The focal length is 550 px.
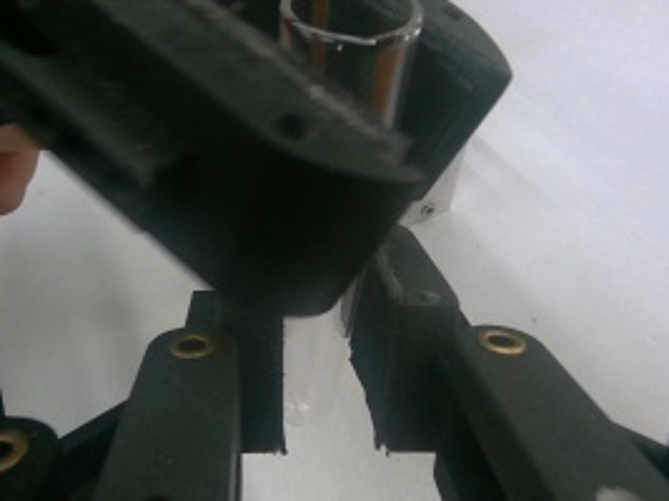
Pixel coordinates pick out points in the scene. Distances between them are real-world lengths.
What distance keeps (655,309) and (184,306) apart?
201 mm

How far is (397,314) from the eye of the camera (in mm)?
79

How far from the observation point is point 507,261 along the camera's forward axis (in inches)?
10.20

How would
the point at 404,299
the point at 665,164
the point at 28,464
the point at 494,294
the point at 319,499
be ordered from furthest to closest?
the point at 665,164
the point at 494,294
the point at 319,499
the point at 404,299
the point at 28,464

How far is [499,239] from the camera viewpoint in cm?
26.7

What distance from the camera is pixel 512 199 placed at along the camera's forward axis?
286mm

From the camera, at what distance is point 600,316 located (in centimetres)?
24.0

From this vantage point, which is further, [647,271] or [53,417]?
[647,271]

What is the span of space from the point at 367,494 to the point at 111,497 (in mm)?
158

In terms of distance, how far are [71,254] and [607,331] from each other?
0.24 m

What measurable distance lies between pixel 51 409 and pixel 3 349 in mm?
41

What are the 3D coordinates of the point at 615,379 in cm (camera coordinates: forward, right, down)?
(22.1, 10.8, 5.0)

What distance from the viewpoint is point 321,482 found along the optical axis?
19.2 cm

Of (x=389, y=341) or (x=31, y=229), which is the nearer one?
(x=389, y=341)

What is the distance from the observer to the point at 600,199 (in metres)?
0.29

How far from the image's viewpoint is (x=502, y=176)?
29.6 cm

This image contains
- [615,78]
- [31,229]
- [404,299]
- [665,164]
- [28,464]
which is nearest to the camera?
[28,464]

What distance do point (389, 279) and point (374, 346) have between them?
1.1 cm

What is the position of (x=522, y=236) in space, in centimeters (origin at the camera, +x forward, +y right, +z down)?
(26.9, 8.8, -0.6)

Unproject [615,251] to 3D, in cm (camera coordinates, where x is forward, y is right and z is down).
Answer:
(26.4, 12.7, 0.1)

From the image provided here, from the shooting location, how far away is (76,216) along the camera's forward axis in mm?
274

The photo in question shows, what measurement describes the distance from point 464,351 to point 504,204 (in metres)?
0.22

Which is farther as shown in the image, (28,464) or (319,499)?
(319,499)
